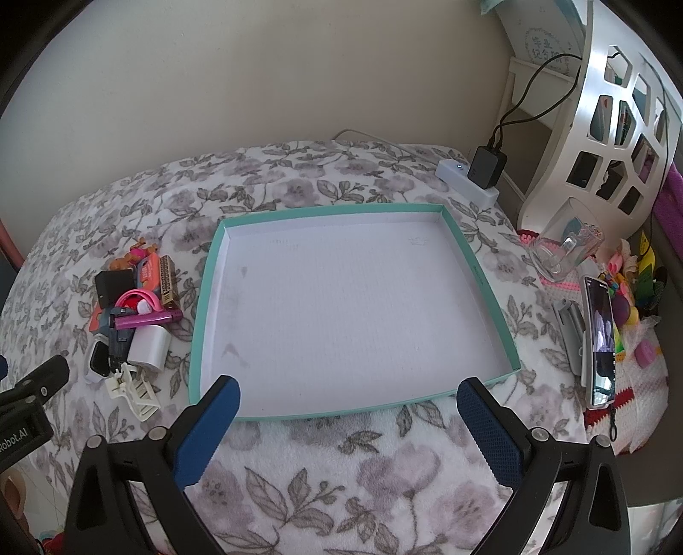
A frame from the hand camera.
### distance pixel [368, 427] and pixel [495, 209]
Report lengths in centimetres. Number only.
40.2

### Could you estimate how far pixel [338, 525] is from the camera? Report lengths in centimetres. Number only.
15.5

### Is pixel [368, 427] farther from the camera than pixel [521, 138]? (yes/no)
No

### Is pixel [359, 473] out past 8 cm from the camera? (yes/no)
Yes

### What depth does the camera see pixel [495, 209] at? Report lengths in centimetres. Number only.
38.4

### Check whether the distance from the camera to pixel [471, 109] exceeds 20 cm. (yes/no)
Yes

